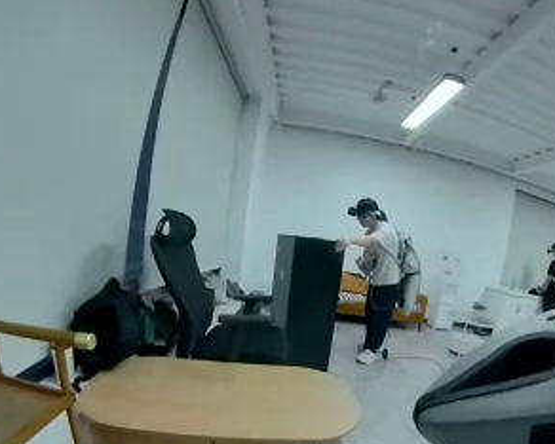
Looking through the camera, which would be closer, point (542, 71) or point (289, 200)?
point (542, 71)

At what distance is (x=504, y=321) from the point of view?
390.2 cm

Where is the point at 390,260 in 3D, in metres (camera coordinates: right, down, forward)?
(1.054, 0.336, 2.556)

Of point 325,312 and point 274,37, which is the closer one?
point 325,312

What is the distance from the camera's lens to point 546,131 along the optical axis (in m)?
3.239

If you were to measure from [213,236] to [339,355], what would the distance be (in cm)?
187.9

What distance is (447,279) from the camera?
4.391 m

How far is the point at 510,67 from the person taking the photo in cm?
242.0

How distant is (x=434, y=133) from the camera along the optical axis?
4738 mm

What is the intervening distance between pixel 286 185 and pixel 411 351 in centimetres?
319.2

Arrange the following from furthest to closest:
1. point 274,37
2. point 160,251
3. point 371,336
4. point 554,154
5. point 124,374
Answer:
point 554,154 → point 274,37 → point 371,336 → point 160,251 → point 124,374

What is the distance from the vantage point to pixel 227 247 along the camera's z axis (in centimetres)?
367.9

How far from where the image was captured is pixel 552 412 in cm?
6.5

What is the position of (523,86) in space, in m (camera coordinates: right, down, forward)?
(2.654, -1.730, 2.597)

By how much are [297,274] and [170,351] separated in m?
1.092

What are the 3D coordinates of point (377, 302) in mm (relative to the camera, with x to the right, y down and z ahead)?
(952, 747, 2558)

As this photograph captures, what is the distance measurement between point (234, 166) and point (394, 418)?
10.967 ft

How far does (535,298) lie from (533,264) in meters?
0.992

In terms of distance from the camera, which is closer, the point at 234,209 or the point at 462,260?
the point at 234,209

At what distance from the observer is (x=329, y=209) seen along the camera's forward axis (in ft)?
15.690

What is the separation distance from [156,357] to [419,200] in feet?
15.904

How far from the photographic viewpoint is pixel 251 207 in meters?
4.013

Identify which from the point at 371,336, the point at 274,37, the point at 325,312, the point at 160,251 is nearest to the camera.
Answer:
the point at 160,251
